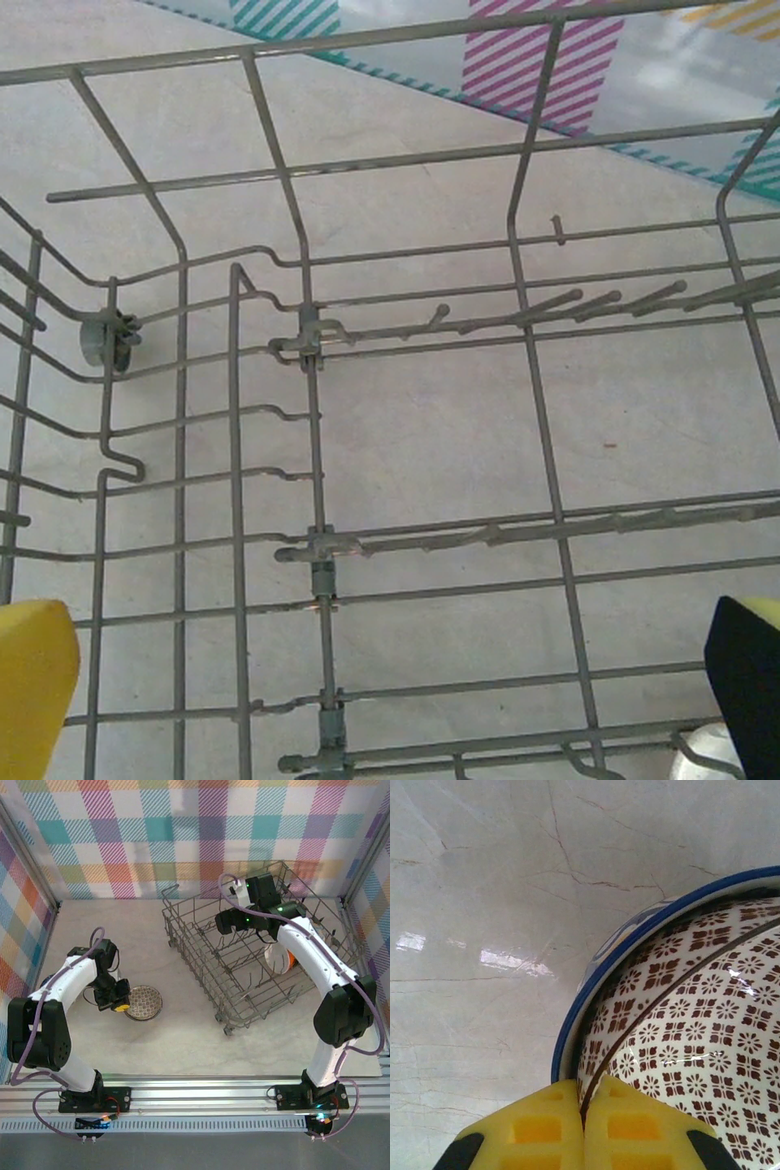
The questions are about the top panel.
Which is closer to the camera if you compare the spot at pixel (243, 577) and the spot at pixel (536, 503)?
spot at pixel (243, 577)
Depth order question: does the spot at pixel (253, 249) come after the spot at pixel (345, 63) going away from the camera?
No.
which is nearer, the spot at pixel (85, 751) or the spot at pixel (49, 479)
spot at pixel (85, 751)
